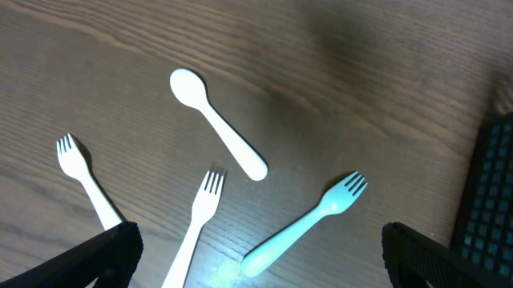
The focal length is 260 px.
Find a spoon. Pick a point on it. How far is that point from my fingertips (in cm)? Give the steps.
Where the fingertips would meet: at (255, 236), depth ~ 9.5 cm
Spoon: at (187, 86), depth ~ 29.6 cm
Ahead = object depth - fingertip depth = 29.6 - 9.5 = 20.1 cm
Right of the fingertips ~ -7.9 cm
Down from the fingertips ~ -10.0 cm
Straight-line distance = sqrt(ahead**2 + right**2 + down**2) = sqrt(20.1**2 + (-7.9)**2 + (-10.0)**2) = 23.8 cm
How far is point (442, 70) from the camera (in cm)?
28.4
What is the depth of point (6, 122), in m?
0.310
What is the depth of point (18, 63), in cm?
31.9
